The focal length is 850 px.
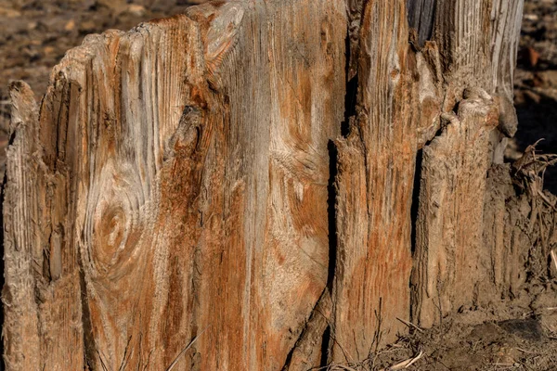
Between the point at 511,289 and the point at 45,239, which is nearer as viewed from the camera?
the point at 45,239

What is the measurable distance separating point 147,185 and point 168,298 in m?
0.37

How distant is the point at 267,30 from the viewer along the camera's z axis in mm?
2609

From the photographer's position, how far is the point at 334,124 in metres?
2.91

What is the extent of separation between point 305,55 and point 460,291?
1.19m

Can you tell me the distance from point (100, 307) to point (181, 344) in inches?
14.4

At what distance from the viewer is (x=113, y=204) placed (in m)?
2.30

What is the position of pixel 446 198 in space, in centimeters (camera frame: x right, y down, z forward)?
(62, 5, 312)

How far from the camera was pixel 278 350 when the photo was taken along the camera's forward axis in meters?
3.01

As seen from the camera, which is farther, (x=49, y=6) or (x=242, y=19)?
(x=49, y=6)

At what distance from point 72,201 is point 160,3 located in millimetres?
7318

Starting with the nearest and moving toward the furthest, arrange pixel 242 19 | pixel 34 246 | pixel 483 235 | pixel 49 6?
pixel 34 246 → pixel 242 19 → pixel 483 235 → pixel 49 6

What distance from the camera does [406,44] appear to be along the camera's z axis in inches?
114

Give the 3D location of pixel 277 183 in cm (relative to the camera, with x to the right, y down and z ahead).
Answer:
(0, -1, 284)

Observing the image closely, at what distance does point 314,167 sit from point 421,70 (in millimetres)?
511

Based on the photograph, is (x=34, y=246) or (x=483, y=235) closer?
(x=34, y=246)

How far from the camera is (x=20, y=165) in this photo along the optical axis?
2059 mm

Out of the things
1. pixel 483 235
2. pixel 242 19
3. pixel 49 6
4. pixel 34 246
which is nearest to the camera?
pixel 34 246

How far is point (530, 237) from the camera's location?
3.53 m

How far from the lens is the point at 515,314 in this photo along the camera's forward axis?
3.40m

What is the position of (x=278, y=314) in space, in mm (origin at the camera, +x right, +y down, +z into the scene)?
(2, 451, 2965)

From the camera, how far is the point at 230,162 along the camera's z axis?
259 cm

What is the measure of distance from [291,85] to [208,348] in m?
0.88
